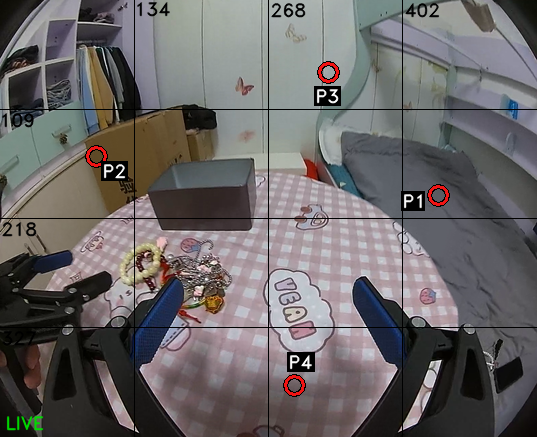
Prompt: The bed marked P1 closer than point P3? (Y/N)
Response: Y

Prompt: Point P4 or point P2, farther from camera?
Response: Point P2

